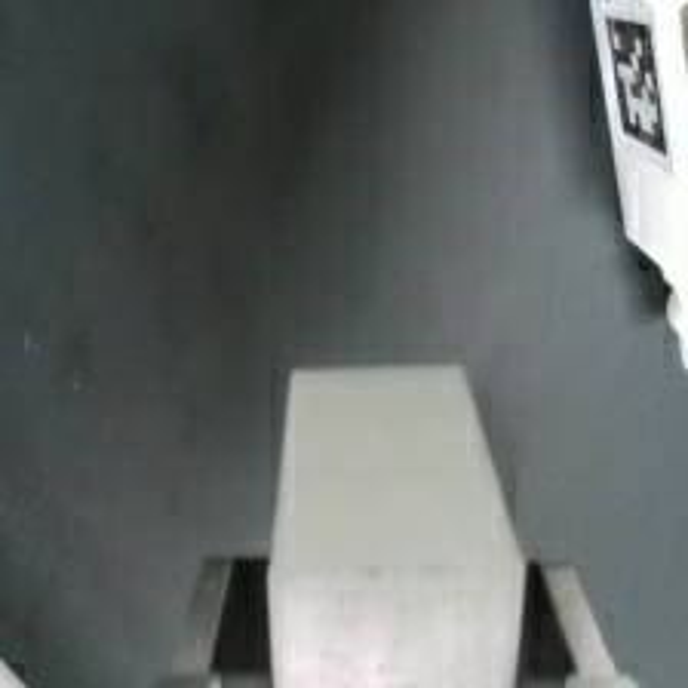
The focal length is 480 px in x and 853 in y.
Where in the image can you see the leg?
(385, 462)

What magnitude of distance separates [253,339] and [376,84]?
0.193ft

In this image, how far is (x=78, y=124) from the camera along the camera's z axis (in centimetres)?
13.8

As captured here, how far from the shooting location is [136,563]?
0.555 ft

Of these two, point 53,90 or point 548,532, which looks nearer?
point 53,90

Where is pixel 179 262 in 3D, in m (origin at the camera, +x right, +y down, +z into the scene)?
(-0.052, -0.013, 0.149)

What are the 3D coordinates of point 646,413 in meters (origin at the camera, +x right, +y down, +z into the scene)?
(0.104, 0.015, 0.171)

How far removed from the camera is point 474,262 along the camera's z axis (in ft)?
0.51

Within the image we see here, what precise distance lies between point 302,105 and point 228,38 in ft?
0.07

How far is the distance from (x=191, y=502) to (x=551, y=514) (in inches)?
5.04

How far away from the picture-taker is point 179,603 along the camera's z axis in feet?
0.57

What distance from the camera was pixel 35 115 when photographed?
13.7 cm

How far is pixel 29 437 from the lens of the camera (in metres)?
0.16

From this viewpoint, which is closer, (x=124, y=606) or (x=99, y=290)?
(x=99, y=290)

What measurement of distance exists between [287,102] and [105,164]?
0.05 meters

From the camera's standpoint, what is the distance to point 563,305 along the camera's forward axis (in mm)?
160

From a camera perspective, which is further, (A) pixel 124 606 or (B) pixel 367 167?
(A) pixel 124 606

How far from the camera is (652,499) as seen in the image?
0.18 m
